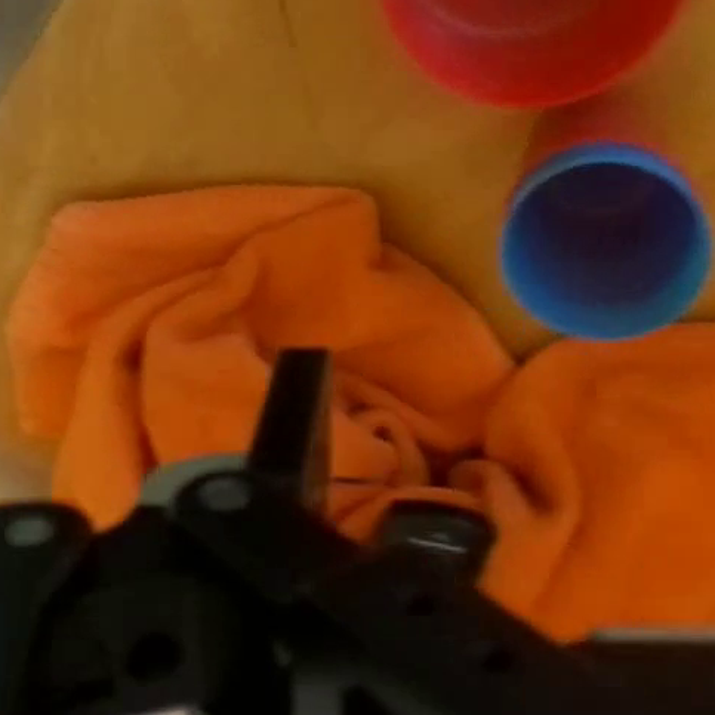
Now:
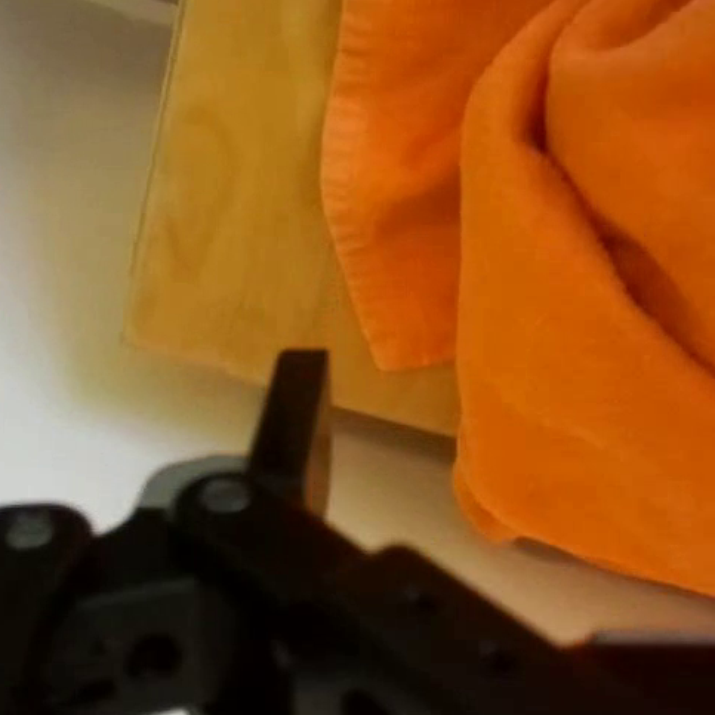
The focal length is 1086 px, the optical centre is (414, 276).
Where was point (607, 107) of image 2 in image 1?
[161, 375]
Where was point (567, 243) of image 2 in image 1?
[118, 437]
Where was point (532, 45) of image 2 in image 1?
[149, 306]
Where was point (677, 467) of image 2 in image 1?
hidden
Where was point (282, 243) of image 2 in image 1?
out of view
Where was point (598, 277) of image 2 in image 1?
[127, 464]
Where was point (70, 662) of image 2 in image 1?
on the gripper
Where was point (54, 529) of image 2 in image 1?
on the gripper
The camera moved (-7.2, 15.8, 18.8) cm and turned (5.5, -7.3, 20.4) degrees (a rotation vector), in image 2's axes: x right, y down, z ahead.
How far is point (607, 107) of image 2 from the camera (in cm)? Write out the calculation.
Same point in image 1: (161, 375)
Lens distortion: small
Corrected for the turn = (161, 375) rotated by (-5.5, 7.3, -20.4) degrees = (366, 535)
Shift in y = 535 - 107 = 428 px
Pixels from centre = 535 - 276 = 259 px
Depth = (focal length * move down - pixels from centre * move ahead) / shift = (1086 * 15.8 - 259 * 18.8) / 428 = (17158.8 - 4869.2) / 428 = 12289.6 / 428 = 28.7 cm
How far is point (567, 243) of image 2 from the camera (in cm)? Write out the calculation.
Same point in image 1: (118, 437)
Lens distortion: small
Corrected for the turn = (118, 437) rotated by (-5.5, 7.3, -20.4) degrees = (347, 608)
Shift in y = 608 - 243 = 365 px
Pixels from centre = 608 - 276 = 332 px
Depth = (focal length * move down - pixels from centre * move ahead) / shift = (1086 * 15.8 - 332 * 18.8) / 365 = (17158.8 - 6241.6) / 365 = 10917.2 / 365 = 29.9 cm
